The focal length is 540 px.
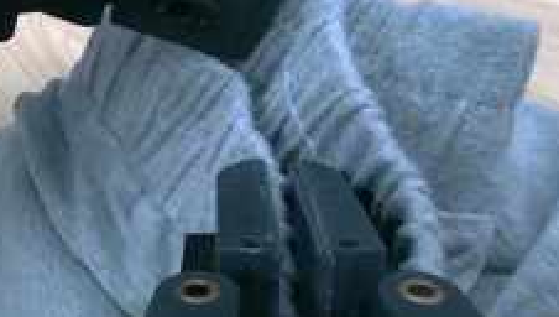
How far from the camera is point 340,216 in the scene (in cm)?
8.5

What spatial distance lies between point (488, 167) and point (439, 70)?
0.03 meters

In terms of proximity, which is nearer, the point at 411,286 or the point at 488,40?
the point at 411,286

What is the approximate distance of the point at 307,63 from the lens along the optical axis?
135mm

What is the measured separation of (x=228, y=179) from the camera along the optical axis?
97mm

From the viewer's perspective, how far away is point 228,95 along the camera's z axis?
13.7cm

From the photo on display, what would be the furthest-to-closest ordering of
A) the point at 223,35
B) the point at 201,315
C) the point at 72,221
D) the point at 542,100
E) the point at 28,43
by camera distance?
the point at 28,43
the point at 542,100
the point at 72,221
the point at 223,35
the point at 201,315

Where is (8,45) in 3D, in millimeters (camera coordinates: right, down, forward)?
(-130, -54, 247)

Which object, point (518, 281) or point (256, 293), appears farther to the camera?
point (518, 281)

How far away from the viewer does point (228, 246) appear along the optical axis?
0.07 m

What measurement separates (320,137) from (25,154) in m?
0.12

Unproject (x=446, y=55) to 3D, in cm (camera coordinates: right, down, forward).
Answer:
(4.0, -2.5, 13.5)

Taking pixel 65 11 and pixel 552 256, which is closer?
pixel 65 11

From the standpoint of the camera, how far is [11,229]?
176mm

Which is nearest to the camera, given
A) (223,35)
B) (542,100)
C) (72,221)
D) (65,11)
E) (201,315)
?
(201,315)

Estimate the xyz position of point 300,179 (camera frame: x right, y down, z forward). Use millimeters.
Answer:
(4, 4, 98)

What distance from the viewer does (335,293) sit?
76 millimetres

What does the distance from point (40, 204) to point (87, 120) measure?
0.04 meters

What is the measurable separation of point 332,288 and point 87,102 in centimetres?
12.5

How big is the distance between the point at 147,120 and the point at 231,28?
0.05 meters

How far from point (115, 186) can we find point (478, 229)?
0.10m

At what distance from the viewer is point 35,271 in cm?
16.9

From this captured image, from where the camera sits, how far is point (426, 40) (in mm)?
138
